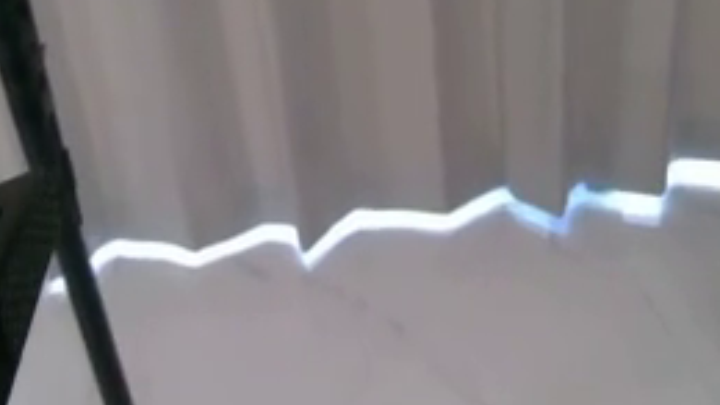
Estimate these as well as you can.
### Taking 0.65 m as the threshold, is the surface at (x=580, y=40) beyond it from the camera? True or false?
true

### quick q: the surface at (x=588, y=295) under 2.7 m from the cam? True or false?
true

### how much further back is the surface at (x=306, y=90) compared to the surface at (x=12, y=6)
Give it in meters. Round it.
0.7 m

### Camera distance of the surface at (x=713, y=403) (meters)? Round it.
1.1 m

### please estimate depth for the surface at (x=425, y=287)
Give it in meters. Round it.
1.4 m

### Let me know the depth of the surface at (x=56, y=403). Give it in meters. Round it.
1.2 m

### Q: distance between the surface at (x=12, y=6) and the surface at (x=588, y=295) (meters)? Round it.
1.0 m

